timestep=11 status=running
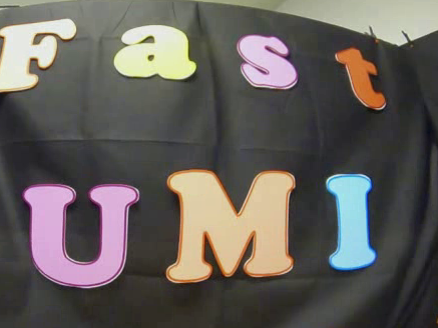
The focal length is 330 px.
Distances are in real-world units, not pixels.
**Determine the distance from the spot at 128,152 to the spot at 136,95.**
It comes to 180 mm.

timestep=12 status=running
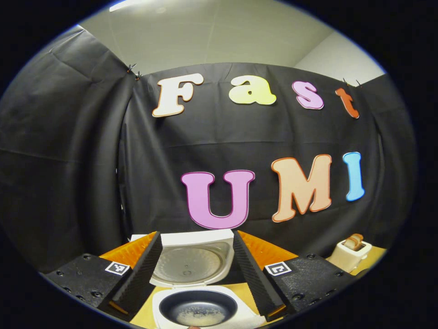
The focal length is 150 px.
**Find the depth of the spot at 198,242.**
Maybe 253 mm.

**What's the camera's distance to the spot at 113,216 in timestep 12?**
About 432 mm.

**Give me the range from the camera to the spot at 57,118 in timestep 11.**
749 mm from the camera.

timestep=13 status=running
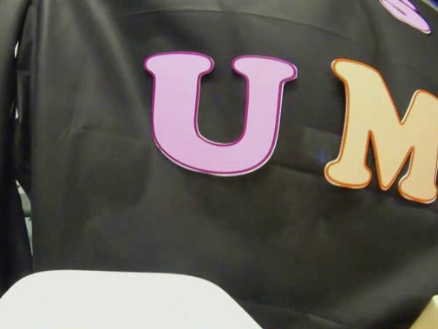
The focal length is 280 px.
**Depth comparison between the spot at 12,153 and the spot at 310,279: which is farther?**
That's the spot at 310,279.

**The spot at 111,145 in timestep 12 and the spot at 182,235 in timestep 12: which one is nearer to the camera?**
That's the spot at 182,235 in timestep 12.

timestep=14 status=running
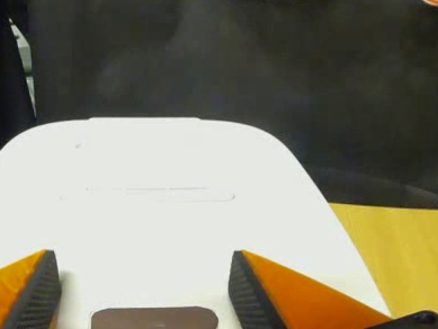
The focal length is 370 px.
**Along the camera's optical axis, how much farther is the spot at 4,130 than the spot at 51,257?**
I'd say 438 mm.

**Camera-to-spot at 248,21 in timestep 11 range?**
971 mm, roughly.

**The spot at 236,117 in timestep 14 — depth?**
About 610 mm from the camera.

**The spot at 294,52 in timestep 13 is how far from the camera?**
It's roughly 512 mm from the lens.

